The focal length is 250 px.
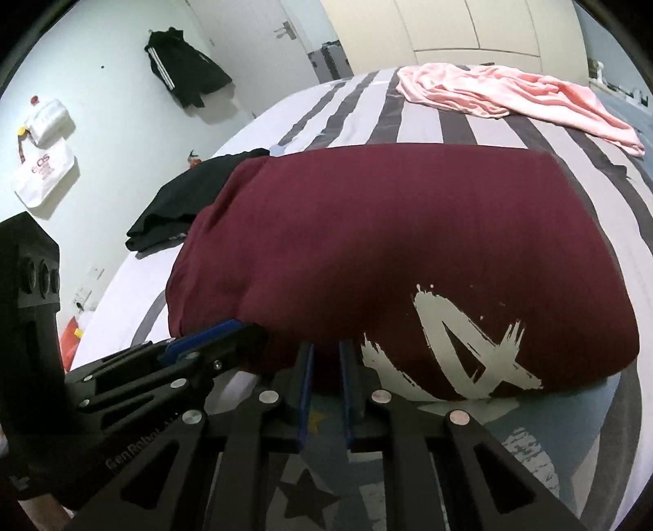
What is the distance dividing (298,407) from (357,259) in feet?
0.243

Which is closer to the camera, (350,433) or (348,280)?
(350,433)

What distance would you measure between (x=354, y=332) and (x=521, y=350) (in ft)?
0.271

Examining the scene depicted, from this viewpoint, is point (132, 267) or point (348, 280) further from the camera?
point (132, 267)

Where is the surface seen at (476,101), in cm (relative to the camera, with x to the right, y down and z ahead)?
(21.7, -26.6, 24.8)

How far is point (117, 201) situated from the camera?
1.174m

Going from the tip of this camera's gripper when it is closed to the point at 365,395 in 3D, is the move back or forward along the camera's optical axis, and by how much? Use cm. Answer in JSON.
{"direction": "back", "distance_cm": 5.1}

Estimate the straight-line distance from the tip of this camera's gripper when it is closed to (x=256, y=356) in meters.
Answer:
0.043

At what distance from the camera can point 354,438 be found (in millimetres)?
64

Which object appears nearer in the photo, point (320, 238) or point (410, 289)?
point (410, 289)

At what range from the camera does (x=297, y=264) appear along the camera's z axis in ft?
0.438

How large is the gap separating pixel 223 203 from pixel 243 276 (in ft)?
0.246

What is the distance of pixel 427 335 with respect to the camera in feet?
0.352

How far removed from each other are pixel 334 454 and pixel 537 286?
0.123 metres

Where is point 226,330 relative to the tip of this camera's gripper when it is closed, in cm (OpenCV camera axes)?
(-5.7, -1.1, 0.1)

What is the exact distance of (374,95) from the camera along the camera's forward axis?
1.418ft

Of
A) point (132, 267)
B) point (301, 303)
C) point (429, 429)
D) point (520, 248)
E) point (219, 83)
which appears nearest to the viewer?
point (429, 429)

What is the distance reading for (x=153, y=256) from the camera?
0.336 meters

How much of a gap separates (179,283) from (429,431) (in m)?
0.182

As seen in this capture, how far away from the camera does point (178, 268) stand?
171mm

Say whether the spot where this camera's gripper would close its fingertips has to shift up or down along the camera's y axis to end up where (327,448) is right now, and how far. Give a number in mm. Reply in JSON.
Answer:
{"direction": "down", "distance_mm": 44}

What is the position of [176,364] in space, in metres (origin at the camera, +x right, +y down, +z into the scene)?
(-0.068, 0.036, 0.096)

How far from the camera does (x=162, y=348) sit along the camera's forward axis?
12.5cm

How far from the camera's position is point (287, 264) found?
13.6 cm

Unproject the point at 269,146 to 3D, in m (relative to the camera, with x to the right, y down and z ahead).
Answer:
(-0.114, -0.268, 0.432)

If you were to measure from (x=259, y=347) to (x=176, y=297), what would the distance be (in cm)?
8.7

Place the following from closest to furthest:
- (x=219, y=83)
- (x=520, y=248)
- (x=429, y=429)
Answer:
(x=429, y=429), (x=520, y=248), (x=219, y=83)
